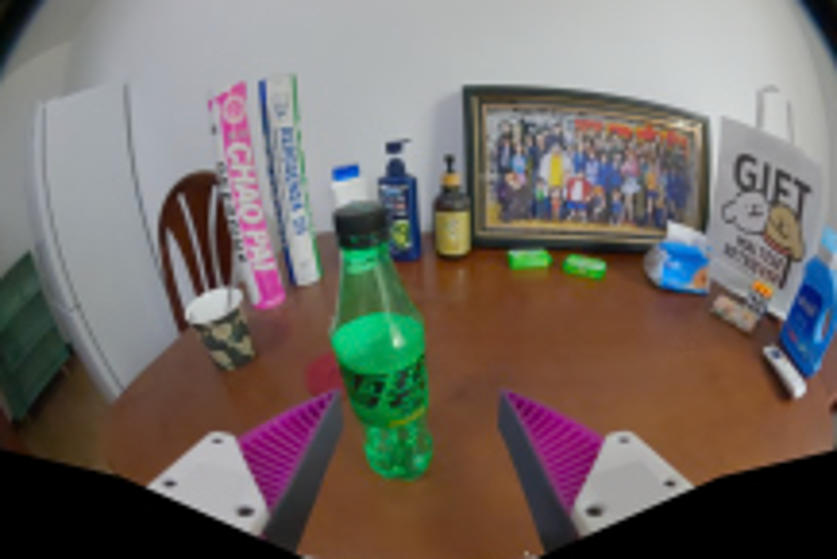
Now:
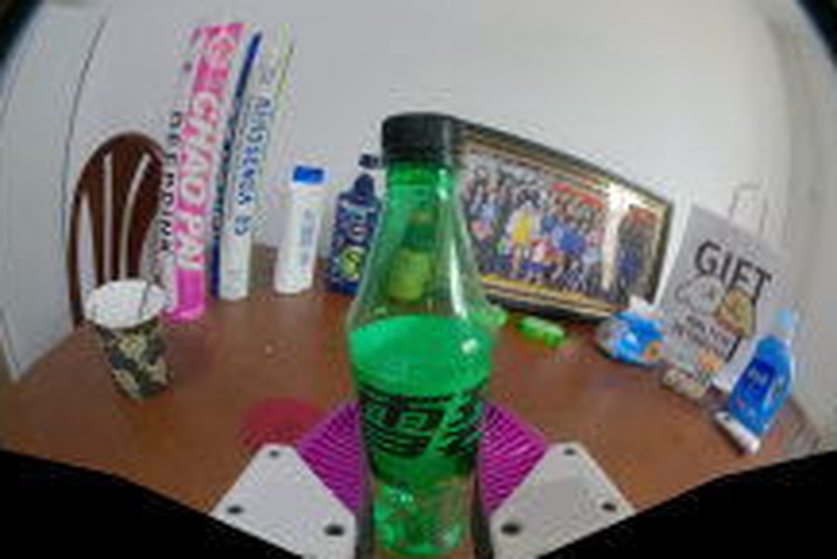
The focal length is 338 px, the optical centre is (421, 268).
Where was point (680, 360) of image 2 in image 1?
[734, 285]
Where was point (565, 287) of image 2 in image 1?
[610, 219]
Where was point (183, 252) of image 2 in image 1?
[256, 259]
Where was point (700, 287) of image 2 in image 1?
[743, 205]
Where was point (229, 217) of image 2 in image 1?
[288, 223]
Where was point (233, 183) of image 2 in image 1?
[283, 197]
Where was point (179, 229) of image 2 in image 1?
[248, 243]
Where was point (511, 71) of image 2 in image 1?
[507, 25]
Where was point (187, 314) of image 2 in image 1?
[270, 302]
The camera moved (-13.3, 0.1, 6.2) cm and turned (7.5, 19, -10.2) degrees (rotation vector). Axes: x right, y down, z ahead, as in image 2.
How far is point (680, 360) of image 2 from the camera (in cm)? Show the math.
In image 1: (734, 285)
Lens distortion: too large to triangulate
Depth ≈ 57.5 cm
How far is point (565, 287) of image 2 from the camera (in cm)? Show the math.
In image 1: (610, 219)
Lens distortion: too large to triangulate
Depth ≈ 70.5 cm
